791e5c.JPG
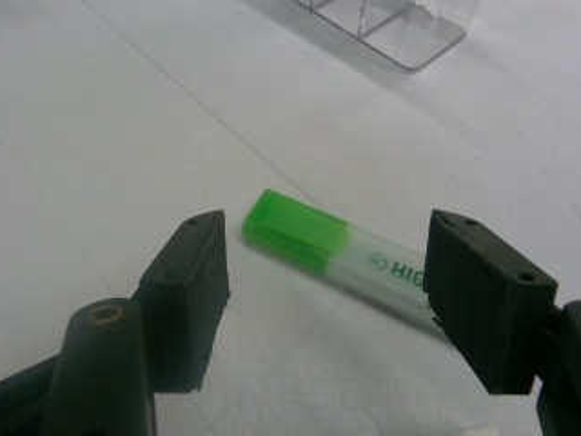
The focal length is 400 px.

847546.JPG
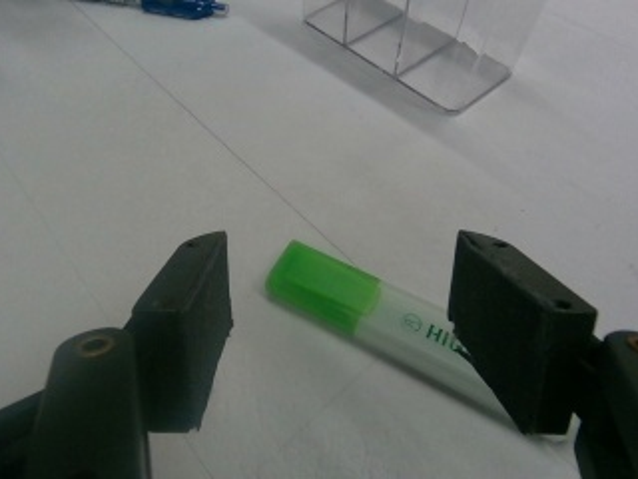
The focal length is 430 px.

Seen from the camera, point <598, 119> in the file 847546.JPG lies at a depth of 23.7cm.
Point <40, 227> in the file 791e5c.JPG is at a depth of 17.8cm.
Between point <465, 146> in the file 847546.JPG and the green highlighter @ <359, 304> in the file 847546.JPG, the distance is 11.3cm.
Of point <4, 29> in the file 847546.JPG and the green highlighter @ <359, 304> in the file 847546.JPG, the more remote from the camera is point <4, 29> in the file 847546.JPG.
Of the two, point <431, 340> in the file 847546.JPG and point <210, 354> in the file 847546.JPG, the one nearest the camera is point <210, 354> in the file 847546.JPG.
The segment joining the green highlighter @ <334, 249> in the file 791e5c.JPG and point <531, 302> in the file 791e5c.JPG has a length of 9.2cm.
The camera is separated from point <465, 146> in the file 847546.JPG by 22.4cm.
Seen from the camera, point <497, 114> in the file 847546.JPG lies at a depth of 23.8cm.
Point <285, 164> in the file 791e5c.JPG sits 19.6cm from the camera.
